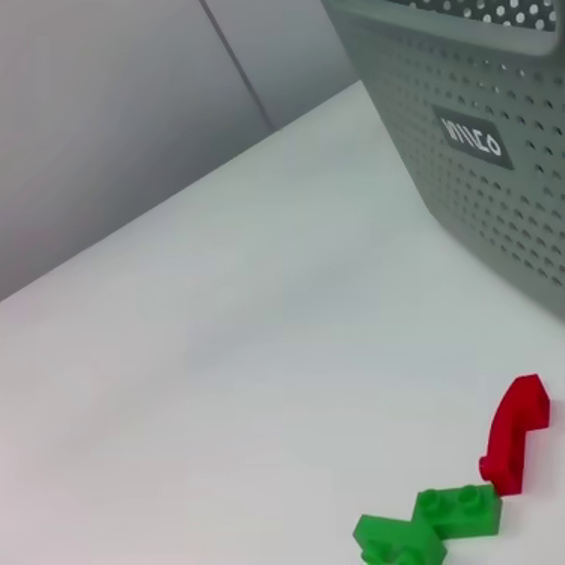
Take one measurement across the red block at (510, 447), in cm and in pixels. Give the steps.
True span: about 4.8 cm
Endpoints: (494, 487), (539, 377)
Span in the image = sqrt((539 - 494)^2 + (487 - 377)^2) = 119 px
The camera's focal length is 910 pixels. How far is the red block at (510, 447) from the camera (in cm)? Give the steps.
Depth = focal length * true span / span in the image = 910 * 4.8 / 119 = 36.7 cm
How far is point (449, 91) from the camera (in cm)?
36.3
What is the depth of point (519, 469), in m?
0.353
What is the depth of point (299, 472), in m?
0.409
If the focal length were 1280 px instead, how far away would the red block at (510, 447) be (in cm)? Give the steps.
Depth = focal length * true span / span in the image = 1280 * 4.8 / 119 = 51.6 cm
